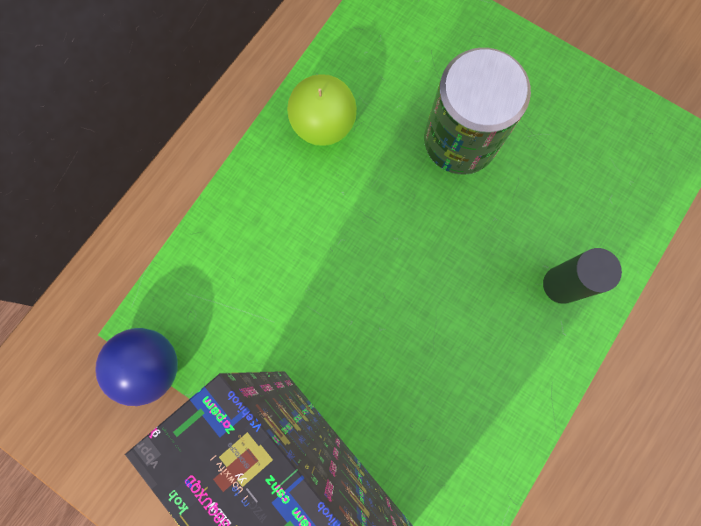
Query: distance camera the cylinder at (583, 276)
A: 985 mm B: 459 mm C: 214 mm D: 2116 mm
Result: B: 459 mm
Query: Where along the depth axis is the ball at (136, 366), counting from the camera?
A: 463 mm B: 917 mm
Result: A: 463 mm
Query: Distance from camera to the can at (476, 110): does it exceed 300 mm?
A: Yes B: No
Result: A: Yes
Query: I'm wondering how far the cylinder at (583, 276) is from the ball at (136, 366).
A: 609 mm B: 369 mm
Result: B: 369 mm
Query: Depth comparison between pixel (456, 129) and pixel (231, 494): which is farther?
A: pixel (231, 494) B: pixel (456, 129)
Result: B: pixel (456, 129)
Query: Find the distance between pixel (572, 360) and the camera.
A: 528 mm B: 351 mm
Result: A: 528 mm
